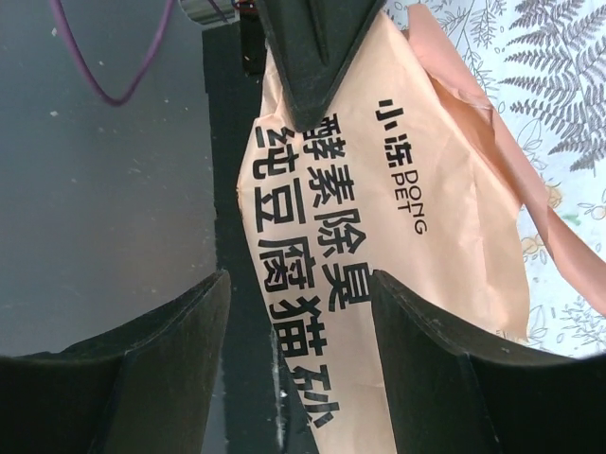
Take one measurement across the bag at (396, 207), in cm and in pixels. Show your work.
Actual span ≈ 13.2 cm
Opposite edges: (265, 298), (507, 131)
Apparent span = √((507 − 265)² + (298 − 131)²) = 294 px
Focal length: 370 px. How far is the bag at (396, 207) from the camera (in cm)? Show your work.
Depth = focal length × actual span ÷ apparent span = 370 × 13.2 ÷ 294 = 16.6 cm
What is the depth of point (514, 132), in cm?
28.6
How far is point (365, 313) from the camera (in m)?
0.17
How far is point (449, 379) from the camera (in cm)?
6.9
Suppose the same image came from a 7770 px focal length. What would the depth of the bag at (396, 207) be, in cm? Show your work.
Depth = focal length × actual span ÷ apparent span = 7770 × 13.2 ÷ 294 = 348.9 cm
